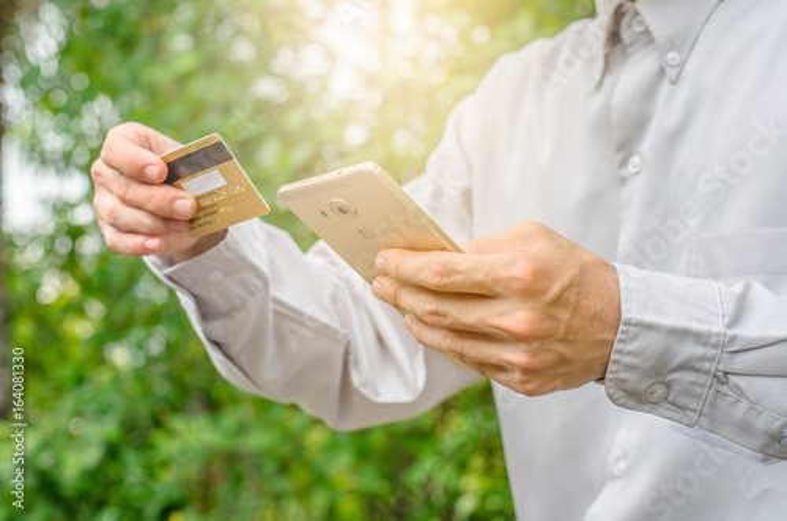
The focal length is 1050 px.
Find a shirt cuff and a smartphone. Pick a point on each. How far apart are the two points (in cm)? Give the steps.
Shirt cuff: pixel (665, 343), depth ~ 70.5 cm
Smartphone: pixel (364, 218), depth ~ 72.3 cm
Gap in the image plane ~ 21.9 cm
Depth gap = 72.3 - 70.5 = 1.8 cm
Distance = sqrt(gap in the image plane**2 + depth gap**2) = sqrt(21.9**2 + 1.8**2) = 22.0 cm
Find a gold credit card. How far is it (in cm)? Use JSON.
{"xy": [213, 184], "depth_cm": 77.8}
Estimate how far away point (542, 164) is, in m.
0.968
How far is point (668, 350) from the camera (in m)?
0.709
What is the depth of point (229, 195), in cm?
78.3
